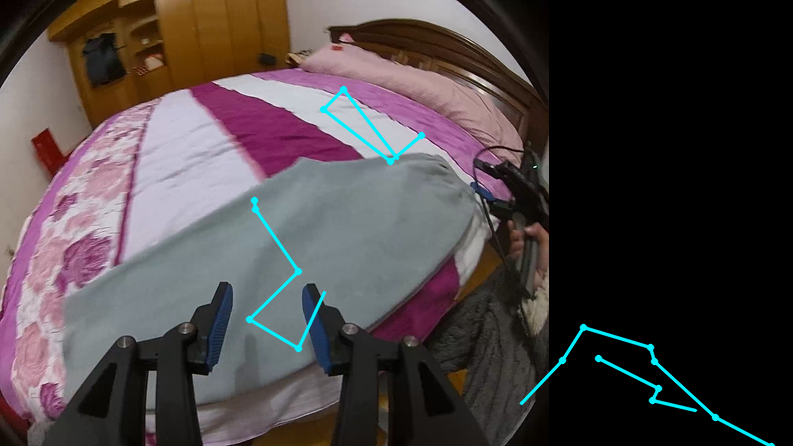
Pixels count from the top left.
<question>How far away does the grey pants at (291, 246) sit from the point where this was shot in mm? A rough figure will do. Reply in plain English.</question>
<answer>The camera is separated from the grey pants at (291, 246) by 207 mm.</answer>
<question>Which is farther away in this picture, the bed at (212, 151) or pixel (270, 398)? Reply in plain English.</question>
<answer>Comparing pixel (270, 398) and the bed at (212, 151), the more distant object is the bed at (212, 151).</answer>
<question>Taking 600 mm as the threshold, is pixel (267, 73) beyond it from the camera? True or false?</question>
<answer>True</answer>
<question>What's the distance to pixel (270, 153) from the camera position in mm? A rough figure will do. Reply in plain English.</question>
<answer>The camera sees pixel (270, 153) at a depth of 338 mm.</answer>
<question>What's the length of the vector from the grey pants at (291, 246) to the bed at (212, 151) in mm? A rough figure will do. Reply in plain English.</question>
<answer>Straight-line distance, the grey pants at (291, 246) to the bed at (212, 151): 259 mm.</answer>
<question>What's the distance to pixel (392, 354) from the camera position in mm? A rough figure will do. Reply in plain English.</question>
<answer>Measured from the camera, pixel (392, 354) is 62 mm away.</answer>
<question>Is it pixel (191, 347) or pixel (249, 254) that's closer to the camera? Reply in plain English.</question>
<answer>Of pixel (191, 347) and pixel (249, 254), nearest the camera position is pixel (191, 347).</answer>
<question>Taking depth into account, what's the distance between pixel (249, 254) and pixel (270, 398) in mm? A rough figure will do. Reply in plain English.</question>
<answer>A string stretched from pixel (249, 254) to pixel (270, 398) would measure 134 mm.</answer>
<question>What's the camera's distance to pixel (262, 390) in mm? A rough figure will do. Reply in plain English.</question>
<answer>The photo places pixel (262, 390) at a depth of 131 mm.</answer>
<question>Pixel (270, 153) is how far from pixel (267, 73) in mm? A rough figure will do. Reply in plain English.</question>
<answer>The real-world distance between pixel (267, 73) and pixel (270, 153) is approximately 1281 mm.</answer>
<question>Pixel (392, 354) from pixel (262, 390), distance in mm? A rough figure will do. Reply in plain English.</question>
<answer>The direct distance between pixel (392, 354) and pixel (262, 390) works out to 114 mm.</answer>
